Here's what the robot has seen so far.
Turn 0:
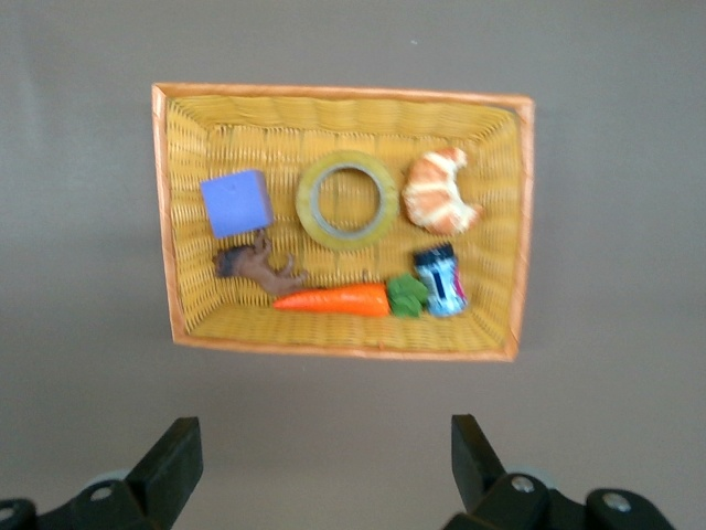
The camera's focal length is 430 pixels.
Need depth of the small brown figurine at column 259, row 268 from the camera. Approximately 19.5 inches.
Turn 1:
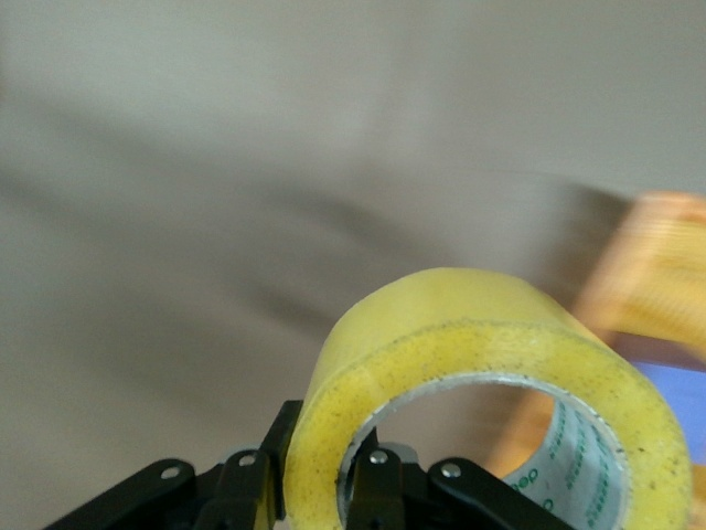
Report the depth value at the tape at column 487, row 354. Approximately 4.3 inches.
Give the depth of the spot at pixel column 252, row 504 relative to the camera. Approximately 3.6 inches.
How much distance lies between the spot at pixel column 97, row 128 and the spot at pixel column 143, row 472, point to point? Approximately 14.6 inches.
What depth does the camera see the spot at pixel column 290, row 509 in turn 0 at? Approximately 22.6 inches.
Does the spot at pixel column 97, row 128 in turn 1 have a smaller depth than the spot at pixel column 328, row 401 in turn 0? Yes.
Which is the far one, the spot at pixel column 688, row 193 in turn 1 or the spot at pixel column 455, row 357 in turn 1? The spot at pixel column 688, row 193 in turn 1.
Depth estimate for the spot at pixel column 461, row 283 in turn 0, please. Approximately 20.6 inches.
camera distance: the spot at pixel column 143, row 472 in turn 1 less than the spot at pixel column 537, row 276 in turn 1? Yes.
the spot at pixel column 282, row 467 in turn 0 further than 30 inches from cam No.
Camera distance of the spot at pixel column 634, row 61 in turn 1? Approximately 11.6 inches.
